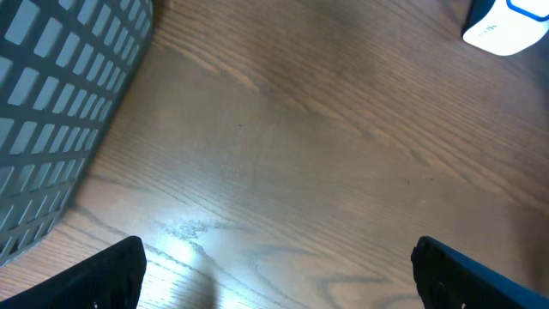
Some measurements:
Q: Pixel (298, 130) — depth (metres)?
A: ~0.399 m
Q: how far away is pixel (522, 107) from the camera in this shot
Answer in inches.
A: ~17.3 in
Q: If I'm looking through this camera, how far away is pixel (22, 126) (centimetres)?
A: ~19.8 cm
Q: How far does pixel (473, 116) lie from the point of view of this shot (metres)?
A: ~0.429 m
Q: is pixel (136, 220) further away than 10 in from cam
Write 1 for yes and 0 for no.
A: 1
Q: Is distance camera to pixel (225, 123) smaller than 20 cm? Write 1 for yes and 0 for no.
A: 0
